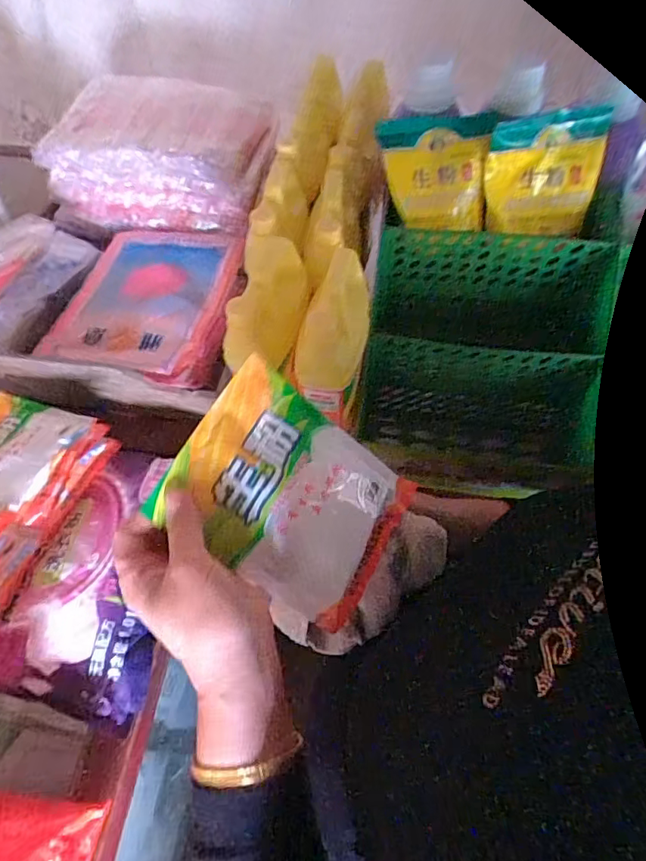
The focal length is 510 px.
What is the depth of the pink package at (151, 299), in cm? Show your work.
Edge pixels: (37, 343), (208, 381)
Physical size: about 25.3 cm
Apparent size = sqrt((208 - 37)^2 + (381 - 343)^2) = 175 px
Distance = focal length * physical size / apparent size = 510 * 25.3 / 175 = 73.7 cm
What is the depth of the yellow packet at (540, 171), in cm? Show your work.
Edge pixels: (548, 111), (548, 236)
Physical size: about 13.4 cm
Apparent size = 236 - 111 = 125 px
Distance = focal length * physical size / apparent size = 510 * 13.4 / 125 = 54.7 cm
